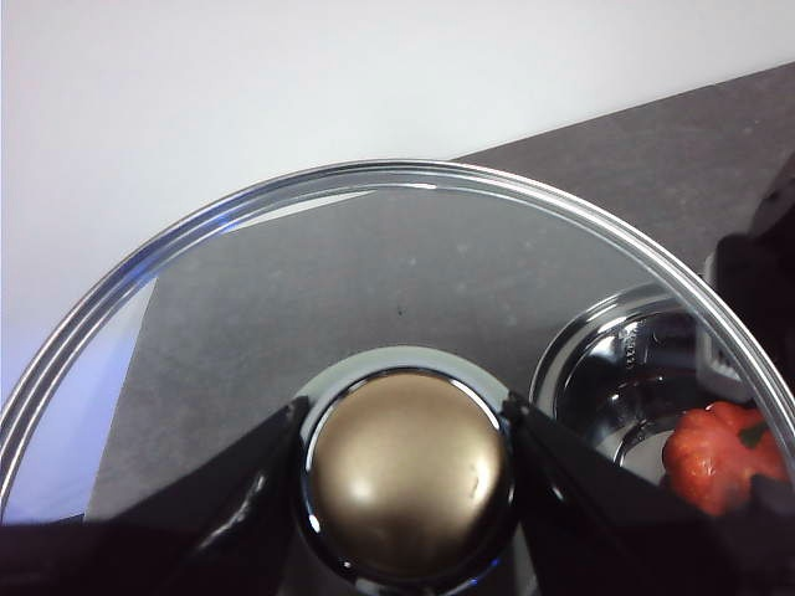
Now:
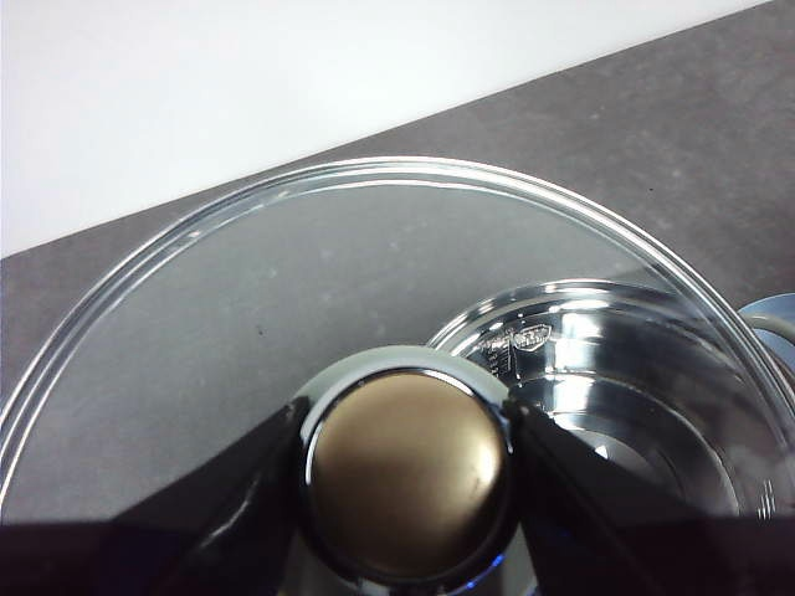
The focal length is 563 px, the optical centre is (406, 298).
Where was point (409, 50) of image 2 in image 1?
[559, 60]
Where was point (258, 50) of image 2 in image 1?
[420, 59]
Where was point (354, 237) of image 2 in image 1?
[491, 234]
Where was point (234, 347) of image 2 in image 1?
[375, 322]
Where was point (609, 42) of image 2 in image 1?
[767, 58]
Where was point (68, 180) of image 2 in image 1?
[247, 169]
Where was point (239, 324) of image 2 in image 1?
[380, 303]
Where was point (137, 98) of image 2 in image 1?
[311, 100]
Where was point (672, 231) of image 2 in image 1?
out of view
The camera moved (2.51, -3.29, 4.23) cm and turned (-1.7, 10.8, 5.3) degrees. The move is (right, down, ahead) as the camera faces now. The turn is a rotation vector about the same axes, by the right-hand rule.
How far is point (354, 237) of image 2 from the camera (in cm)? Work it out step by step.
Match in image 1: (491, 234)
Lens distortion: small
Without the rotation = (491, 234) rotated by (1.7, -10.8, -5.3) degrees = (377, 215)
Shift in x = 377 - 354 = 23 px
Pixels from centre = 377 - 406 = -29 px
Depth = (focal length × move right - pixels from centre × move ahead) / shift = (563 × 2.51 - (-29) × 4.23) / 23 = (1413.13 - (-122.67)) / 23 = 1535.8 / 23 = 66.8 cm
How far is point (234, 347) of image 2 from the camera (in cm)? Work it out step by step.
Match in image 1: (375, 322)
Lens distortion: small
Without the rotation = (375, 322) rotated by (1.7, -10.8, -5.3) degrees = (268, 314)
Shift in x = 268 - 234 = 34 px
Pixels from centre = 268 - 406 = -138 px
Depth = (focal length × move right - pixels from centre × move ahead) / shift = (563 × 2.51 - (-138) × 4.23) / 34 = (1413.13 - (-583.74)) / 34 = 1996.87 / 34 = 58.7 cm
